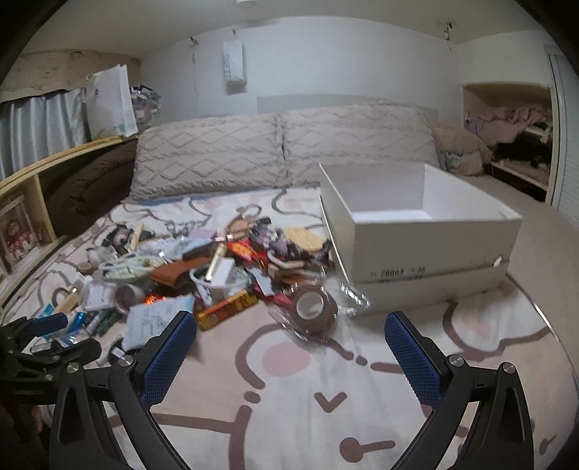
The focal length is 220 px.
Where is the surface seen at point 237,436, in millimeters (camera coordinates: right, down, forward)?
(-41, 144, 123)

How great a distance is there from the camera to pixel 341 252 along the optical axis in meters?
0.267

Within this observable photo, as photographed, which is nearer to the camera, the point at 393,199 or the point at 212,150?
the point at 393,199

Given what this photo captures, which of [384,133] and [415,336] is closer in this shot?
[415,336]

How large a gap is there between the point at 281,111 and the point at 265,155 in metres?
0.560

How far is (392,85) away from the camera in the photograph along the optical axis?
97.7 cm

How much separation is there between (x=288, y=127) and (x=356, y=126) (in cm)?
27.5

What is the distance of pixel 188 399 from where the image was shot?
0.497ft

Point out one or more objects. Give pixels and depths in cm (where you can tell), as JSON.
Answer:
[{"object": "wooden shelf", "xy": [29, 203]}, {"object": "brown tape roll", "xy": [313, 307], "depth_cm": 21.3}, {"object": "open closet", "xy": [507, 145]}, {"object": "white open box", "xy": [420, 235], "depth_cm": 18.8}]

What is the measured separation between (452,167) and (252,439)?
1265 millimetres

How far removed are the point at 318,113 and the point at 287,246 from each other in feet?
2.445

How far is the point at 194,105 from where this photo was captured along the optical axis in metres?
1.082

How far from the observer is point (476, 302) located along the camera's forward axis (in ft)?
0.708

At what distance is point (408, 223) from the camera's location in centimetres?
18.2

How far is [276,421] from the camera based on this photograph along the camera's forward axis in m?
0.137

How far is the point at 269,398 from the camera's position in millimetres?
156

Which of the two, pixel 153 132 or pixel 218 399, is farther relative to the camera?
pixel 153 132

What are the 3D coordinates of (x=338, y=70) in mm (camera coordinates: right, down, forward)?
(271, -1032, 962)
